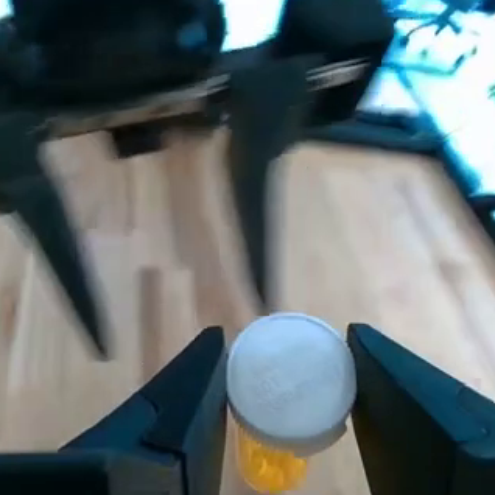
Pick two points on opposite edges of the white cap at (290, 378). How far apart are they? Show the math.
Physical size ≈ 2.6 cm
Endpoints: (271, 444), (309, 316)
Size in the image = √((309 − 271)² + (444 − 316)²) = 134 px
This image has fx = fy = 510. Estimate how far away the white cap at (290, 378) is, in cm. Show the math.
Distance = focal length × physical size ÷ size in the image = 510 × 2.6 ÷ 134 = 9.9 cm
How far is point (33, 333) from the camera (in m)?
0.353
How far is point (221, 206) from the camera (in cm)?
49.8
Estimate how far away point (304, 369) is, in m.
0.096
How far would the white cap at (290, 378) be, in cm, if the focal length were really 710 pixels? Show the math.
Distance = focal length × physical size ÷ size in the image = 710 × 2.6 ÷ 134 = 13.8 cm
